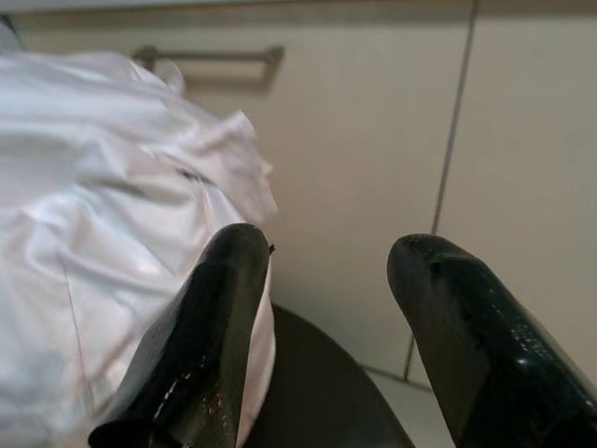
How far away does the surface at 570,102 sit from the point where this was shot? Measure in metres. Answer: It's about 0.315 metres away.
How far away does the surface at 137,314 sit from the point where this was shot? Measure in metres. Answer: It's about 0.228 metres away.
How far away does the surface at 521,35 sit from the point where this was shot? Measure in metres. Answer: It's about 0.302 metres away.
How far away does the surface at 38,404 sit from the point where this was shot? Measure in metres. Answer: It's about 0.197 metres away.
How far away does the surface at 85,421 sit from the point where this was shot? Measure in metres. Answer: It's about 0.216 metres away.
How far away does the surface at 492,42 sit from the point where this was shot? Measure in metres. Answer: It's about 0.312 metres away.
